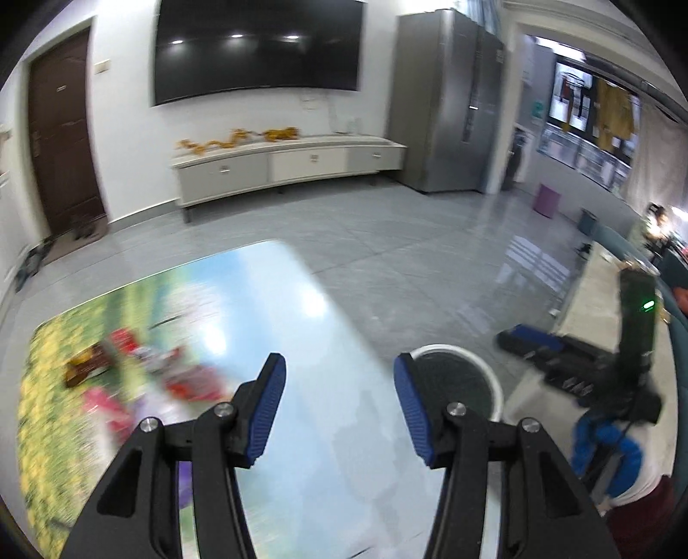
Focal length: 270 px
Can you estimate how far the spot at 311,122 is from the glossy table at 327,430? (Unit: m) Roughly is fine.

2.16

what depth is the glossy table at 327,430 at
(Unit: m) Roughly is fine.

0.23

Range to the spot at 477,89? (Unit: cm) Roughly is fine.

160

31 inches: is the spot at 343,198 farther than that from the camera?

yes

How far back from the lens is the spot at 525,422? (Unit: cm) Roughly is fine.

6

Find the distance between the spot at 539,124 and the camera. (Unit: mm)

2442

